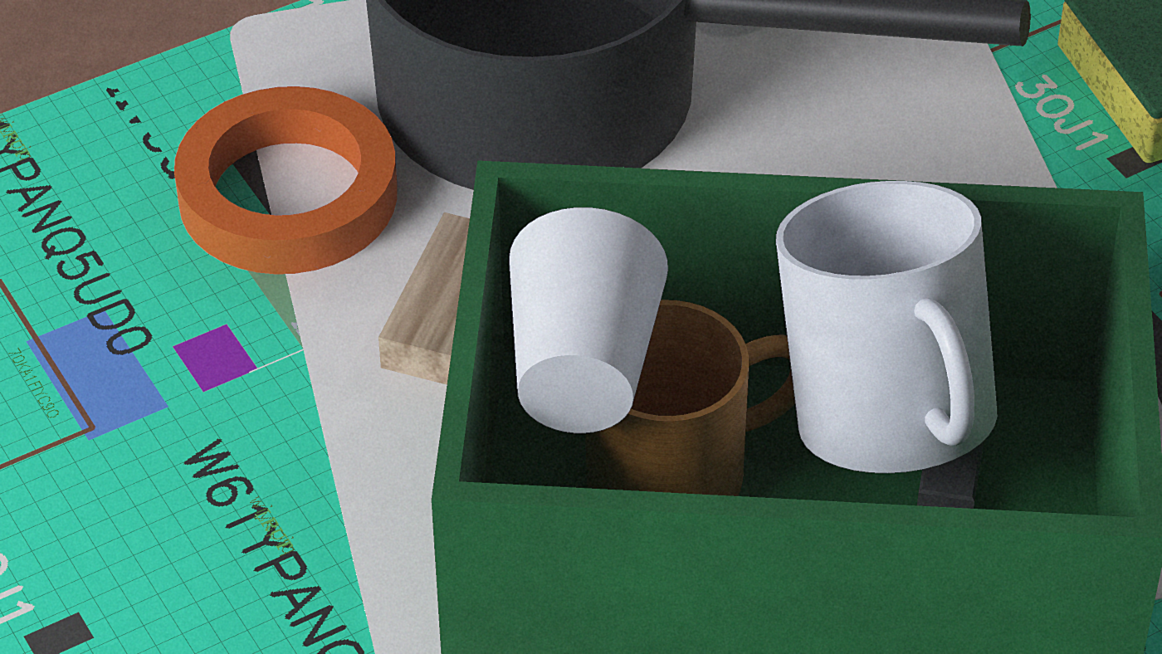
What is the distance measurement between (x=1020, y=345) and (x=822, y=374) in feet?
0.487

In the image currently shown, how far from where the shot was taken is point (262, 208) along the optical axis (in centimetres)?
156.1

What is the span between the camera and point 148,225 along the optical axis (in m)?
1.553

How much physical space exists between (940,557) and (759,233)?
0.676ft

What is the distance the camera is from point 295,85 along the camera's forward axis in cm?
162.2

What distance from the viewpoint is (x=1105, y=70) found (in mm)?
1592

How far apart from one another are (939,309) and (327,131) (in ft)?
1.313

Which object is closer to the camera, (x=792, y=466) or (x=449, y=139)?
(x=792, y=466)

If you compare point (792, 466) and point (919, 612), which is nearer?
point (919, 612)

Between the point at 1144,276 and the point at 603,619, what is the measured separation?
28.1 cm

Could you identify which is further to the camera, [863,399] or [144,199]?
[144,199]

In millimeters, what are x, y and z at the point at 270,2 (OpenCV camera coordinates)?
(-304, -319, 3049)

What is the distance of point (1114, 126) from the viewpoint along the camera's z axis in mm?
1598

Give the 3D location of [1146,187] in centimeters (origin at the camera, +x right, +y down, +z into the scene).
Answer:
(28.5, -7.0, 156.8)

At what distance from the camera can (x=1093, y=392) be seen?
146.1 cm

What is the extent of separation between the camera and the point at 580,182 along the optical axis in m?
1.401

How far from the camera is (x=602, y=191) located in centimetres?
140.5

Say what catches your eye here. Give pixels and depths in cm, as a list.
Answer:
- mug [888, 334]: 132.6 cm
